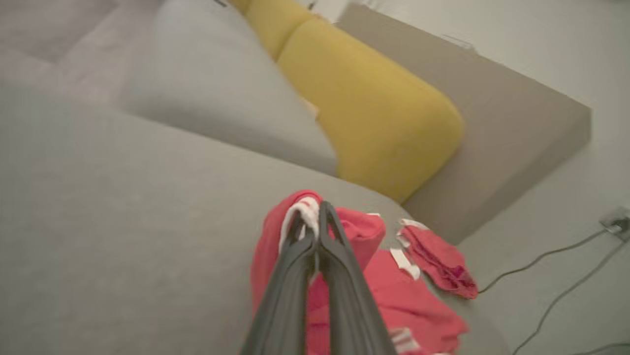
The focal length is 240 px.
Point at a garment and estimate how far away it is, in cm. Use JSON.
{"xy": [438, 258], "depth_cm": 43.2}
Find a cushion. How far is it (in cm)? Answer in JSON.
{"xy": [390, 121], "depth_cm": 73.9}
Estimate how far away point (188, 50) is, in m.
0.64
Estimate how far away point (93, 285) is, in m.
0.15
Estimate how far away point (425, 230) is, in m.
0.53
